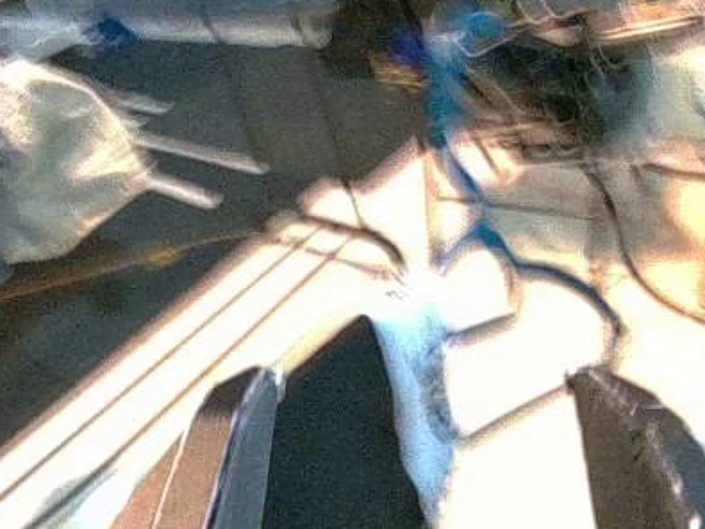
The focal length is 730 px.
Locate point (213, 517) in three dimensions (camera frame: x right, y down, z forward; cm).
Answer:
(-1.4, 2.6, 7.5)

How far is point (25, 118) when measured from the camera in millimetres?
982

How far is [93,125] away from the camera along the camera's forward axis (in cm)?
101.5

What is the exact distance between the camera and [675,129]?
1.150ft

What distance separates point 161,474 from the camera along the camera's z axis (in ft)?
0.266

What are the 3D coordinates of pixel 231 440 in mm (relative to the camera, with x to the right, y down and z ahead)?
(-14, 21, 87)

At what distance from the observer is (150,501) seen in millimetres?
78

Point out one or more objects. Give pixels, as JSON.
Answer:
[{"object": "black cloth", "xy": [345, 495]}]

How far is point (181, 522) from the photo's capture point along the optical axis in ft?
0.244

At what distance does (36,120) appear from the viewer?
99.4 centimetres

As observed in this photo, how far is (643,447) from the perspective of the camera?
86mm
